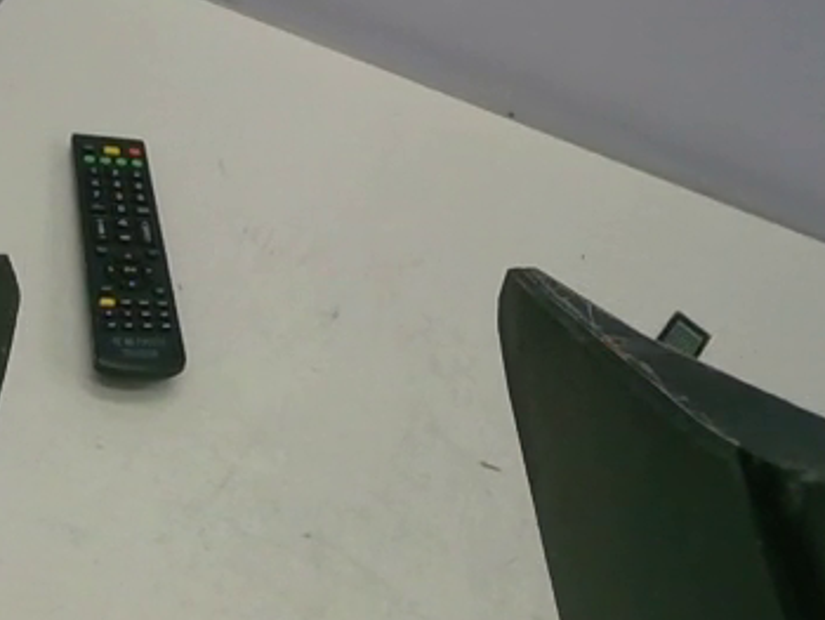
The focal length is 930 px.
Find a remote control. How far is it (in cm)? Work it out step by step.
Position in the image: (135, 321)
Endpoints: (86, 260), (163, 252)
Size in the image = sqrt((163 - 86)^2 + (260 - 252)^2) = 77 px
Real size: about 4.3 cm
Depth = focal length * real size / size in the image = 930 * 4.3 / 77 = 51.9 cm
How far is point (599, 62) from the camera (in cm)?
77.9
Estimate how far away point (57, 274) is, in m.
0.52
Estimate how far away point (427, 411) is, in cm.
53.0
